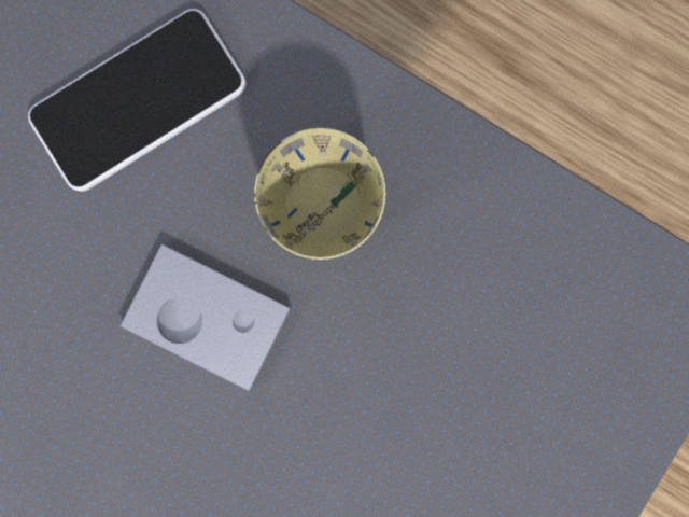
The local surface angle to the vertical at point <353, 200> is 89°.
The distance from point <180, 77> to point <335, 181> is 135 mm.
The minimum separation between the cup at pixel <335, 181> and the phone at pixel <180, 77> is 67 mm.
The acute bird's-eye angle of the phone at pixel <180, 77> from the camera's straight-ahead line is 57°.
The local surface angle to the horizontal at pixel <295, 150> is 80°.
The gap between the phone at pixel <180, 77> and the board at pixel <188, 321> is 64 mm.
